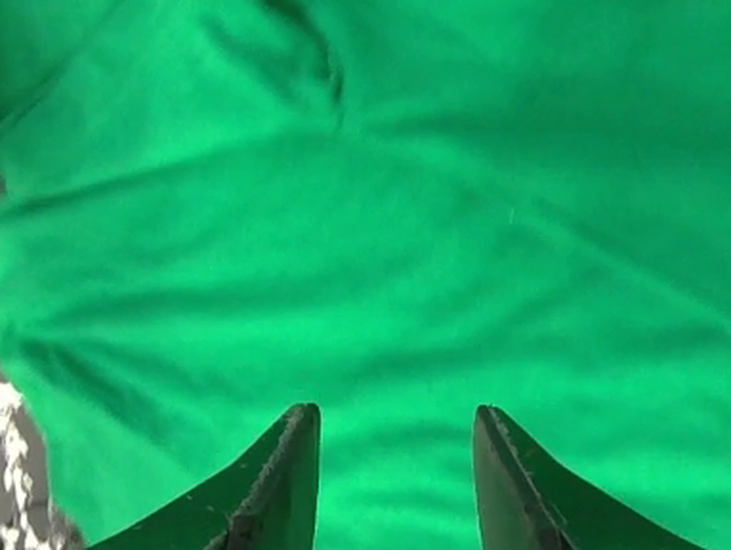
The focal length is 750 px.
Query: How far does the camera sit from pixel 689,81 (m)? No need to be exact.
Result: 0.16 m.
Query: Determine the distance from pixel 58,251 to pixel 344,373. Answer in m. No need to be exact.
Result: 0.15 m.
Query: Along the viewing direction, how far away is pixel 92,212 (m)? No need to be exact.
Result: 0.30 m.
